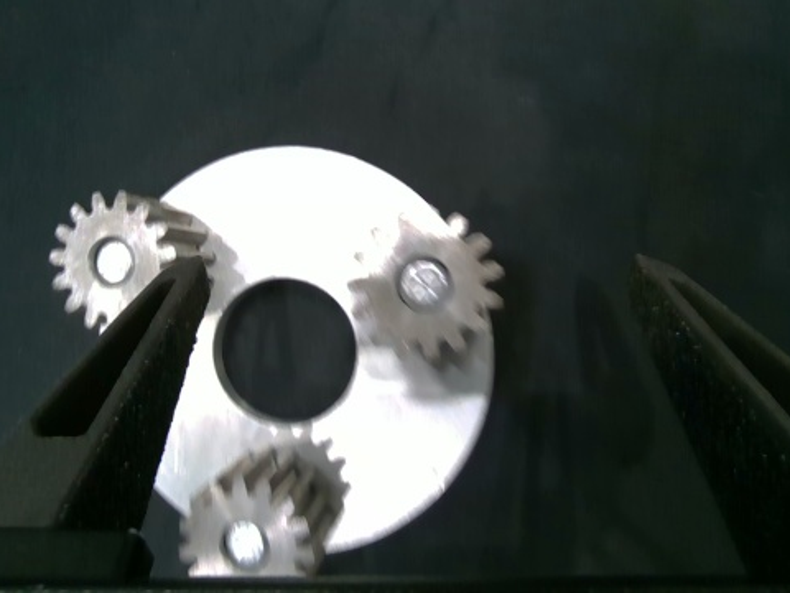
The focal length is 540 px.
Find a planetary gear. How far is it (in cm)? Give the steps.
Location: (267, 511)
Opposite edges: (191, 508), (341, 508)
Size in the image = 341 - 191 = 150 px
Actual size ≈ 4.7 cm
Depth = focal length * actual size / size in the image = 540 * 4.7 / 150 = 16.9 cm
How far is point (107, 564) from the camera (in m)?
0.06
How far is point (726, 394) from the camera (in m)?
0.09
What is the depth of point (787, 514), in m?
0.08
